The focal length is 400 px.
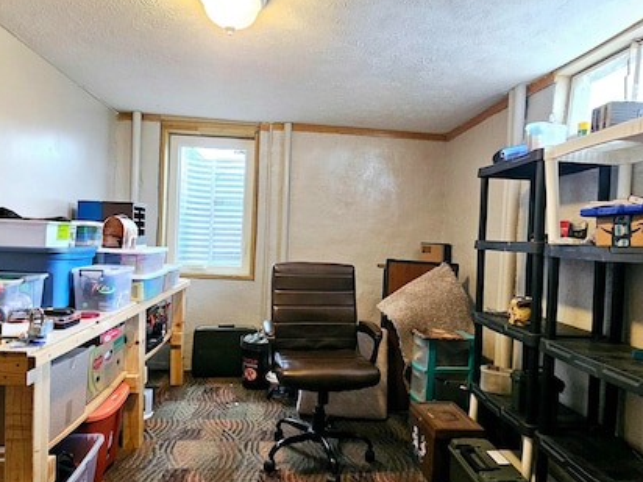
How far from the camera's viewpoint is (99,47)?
2147 mm

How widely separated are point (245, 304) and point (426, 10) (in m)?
2.73

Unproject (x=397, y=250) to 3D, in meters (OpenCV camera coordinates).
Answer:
(0.71, 0.09, 3.78)

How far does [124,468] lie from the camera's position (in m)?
2.02

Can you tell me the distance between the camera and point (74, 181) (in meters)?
2.73

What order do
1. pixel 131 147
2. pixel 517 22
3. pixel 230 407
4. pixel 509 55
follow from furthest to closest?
pixel 131 147
pixel 230 407
pixel 509 55
pixel 517 22

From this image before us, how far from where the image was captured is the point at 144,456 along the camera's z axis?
2143 mm

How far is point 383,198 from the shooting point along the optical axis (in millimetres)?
3742

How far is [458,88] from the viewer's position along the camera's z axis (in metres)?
2.61

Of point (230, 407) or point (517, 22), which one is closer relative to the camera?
point (517, 22)

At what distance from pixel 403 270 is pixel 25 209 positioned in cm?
261

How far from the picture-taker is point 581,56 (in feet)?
6.90

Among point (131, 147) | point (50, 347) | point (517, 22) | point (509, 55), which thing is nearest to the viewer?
point (50, 347)

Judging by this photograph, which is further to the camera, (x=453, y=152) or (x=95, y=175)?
(x=453, y=152)

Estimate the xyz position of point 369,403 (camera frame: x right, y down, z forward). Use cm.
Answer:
(32, 112, 275)

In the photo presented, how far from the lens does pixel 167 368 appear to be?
3.49 metres

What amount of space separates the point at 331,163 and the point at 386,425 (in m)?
2.22

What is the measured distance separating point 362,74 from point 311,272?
1.29 meters

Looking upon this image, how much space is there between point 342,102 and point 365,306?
6.03 feet

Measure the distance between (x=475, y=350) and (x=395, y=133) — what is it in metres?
2.15

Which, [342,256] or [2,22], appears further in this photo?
[342,256]

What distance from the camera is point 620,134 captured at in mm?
1342

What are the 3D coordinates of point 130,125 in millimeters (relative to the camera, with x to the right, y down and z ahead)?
(-1677, -1010, 3400)
